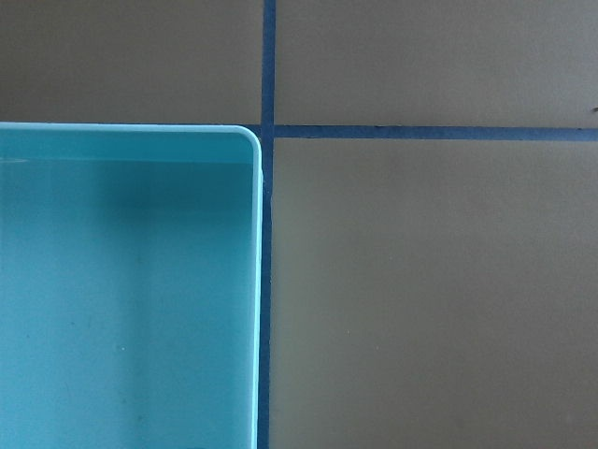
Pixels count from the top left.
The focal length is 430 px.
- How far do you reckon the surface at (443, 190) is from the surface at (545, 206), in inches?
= 3.3
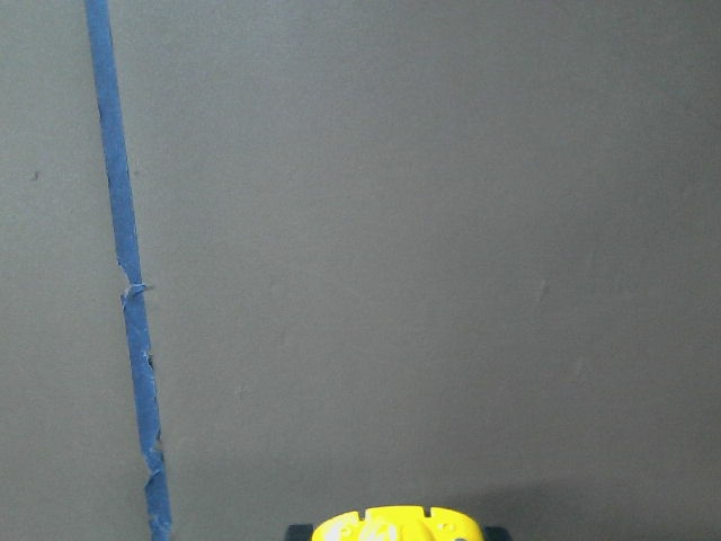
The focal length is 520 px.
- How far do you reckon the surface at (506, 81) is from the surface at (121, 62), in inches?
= 6.3
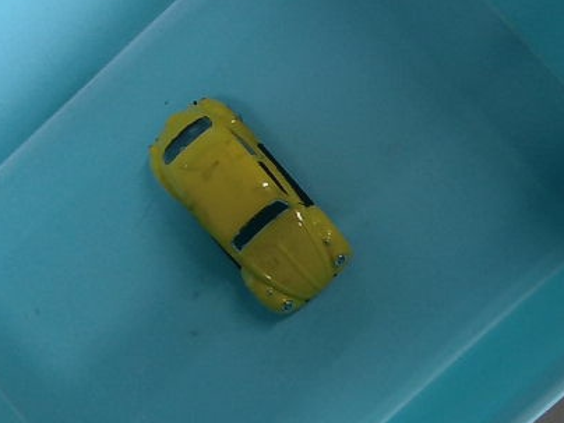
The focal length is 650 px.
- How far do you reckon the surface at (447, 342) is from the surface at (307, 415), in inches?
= 3.0
